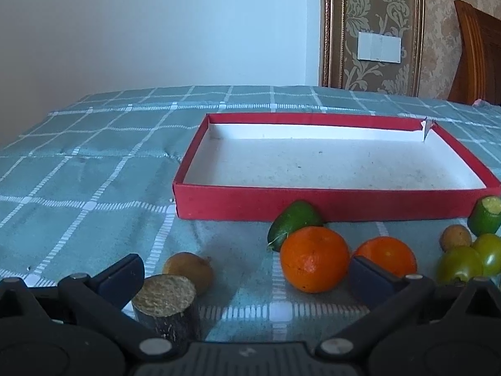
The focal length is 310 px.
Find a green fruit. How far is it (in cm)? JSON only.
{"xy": [295, 219], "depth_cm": 21.2}
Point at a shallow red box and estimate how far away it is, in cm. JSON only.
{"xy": [338, 204], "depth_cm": 23.6}
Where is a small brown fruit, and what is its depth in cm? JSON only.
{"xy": [455, 237], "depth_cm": 19.7}
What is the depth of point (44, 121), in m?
0.53
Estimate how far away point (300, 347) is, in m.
0.06
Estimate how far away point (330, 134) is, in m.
0.40
